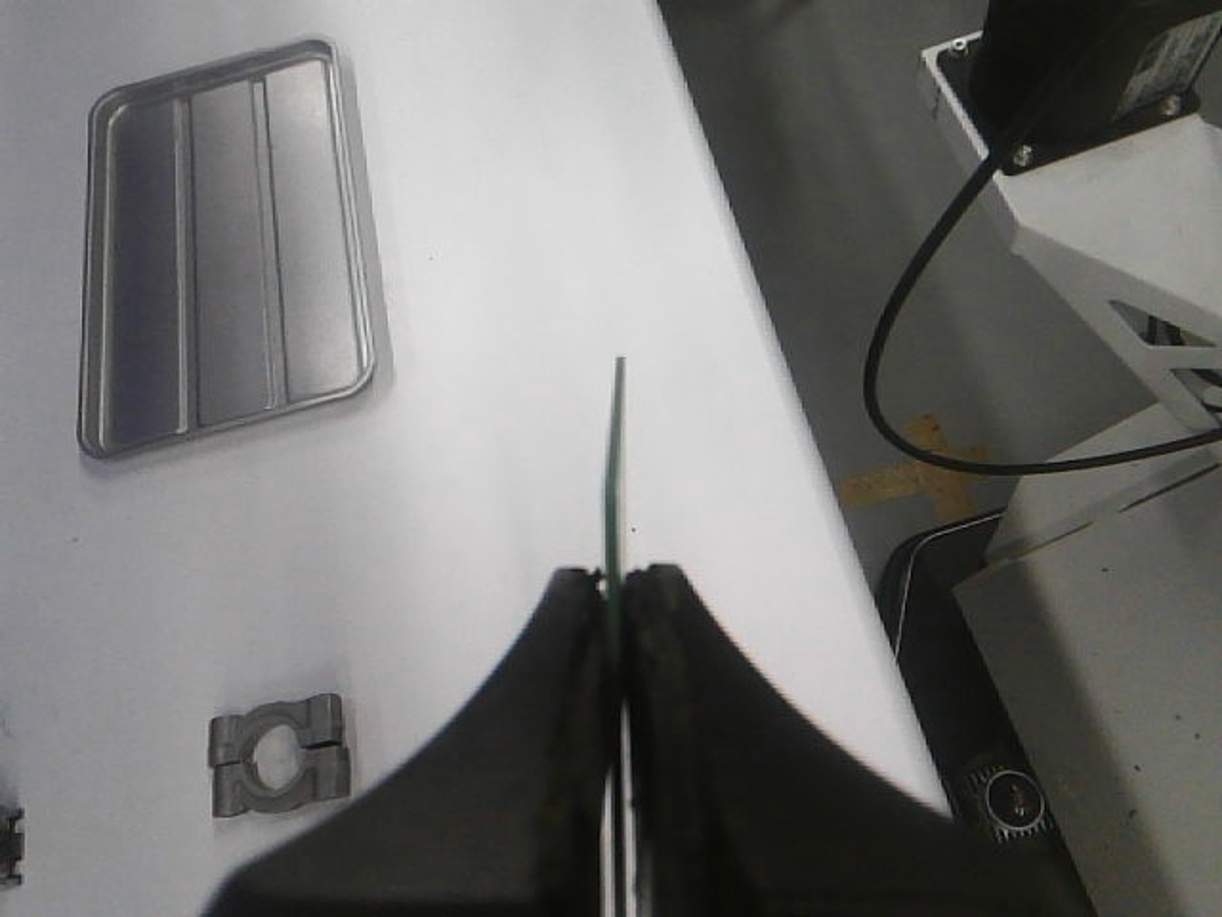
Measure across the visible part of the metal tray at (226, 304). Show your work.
True span ~ 14.3 cm
Opposite edges: (86, 260), (357, 233)
Span in the image = sqrt((357 - 86)**2 + (260 - 233)**2) = 272 px
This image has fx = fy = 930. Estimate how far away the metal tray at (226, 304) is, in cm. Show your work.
Distance from the camera = focal length * true span / span in the image = 930 * 14.3 / 272 = 48.9 cm
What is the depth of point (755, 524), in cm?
38.6
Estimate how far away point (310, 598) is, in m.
0.403
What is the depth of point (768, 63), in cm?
147.0
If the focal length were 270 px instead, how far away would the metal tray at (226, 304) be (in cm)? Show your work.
Distance from the camera = focal length * true span / span in the image = 270 * 14.3 / 272 = 14.2 cm
